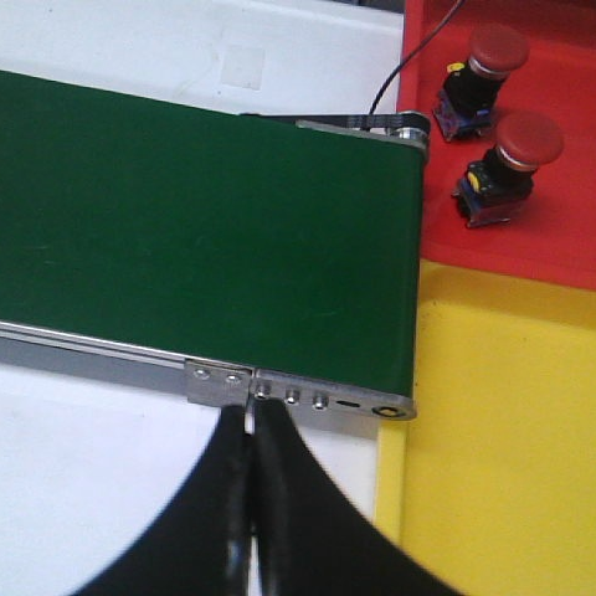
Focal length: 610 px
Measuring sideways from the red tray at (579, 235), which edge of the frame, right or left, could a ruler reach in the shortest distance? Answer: Right.
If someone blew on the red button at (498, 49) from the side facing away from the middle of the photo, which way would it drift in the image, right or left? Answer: Left.
